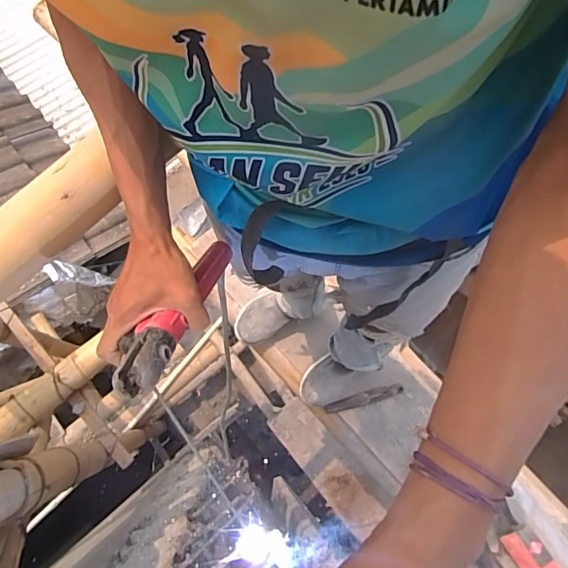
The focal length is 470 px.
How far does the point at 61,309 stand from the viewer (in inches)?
97.57

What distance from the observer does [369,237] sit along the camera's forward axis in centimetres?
42.2

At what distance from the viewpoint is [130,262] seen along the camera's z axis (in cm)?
42.4

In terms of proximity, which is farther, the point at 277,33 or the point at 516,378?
the point at 516,378

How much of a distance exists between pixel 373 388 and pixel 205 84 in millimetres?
1169

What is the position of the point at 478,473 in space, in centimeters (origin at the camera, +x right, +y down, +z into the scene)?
(9.3, 9.3, 25.2)

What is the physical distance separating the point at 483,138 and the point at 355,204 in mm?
88

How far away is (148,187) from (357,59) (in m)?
0.267

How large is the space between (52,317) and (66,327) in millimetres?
119

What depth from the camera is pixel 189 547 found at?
2.352 ft

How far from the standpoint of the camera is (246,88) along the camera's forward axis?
0.245 meters

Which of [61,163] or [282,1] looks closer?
[282,1]

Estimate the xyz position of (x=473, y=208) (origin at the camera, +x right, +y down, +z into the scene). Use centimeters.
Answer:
(12.9, -5.4, 35.9)

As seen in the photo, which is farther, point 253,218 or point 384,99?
point 253,218

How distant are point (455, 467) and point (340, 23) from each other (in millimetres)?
213

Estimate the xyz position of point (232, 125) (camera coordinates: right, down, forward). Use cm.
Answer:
(-3.3, -9.8, 29.0)

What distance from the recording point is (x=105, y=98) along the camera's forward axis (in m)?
0.384

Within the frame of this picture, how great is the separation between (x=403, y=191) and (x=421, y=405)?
1.126 m

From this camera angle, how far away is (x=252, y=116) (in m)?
0.267

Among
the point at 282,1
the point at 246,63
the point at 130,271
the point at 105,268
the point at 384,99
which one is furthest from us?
the point at 105,268

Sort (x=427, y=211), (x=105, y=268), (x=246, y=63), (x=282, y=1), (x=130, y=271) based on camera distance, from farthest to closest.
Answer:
(x=105, y=268) → (x=130, y=271) → (x=427, y=211) → (x=246, y=63) → (x=282, y=1)

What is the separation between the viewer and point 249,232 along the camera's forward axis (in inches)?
16.96

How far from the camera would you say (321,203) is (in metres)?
0.355
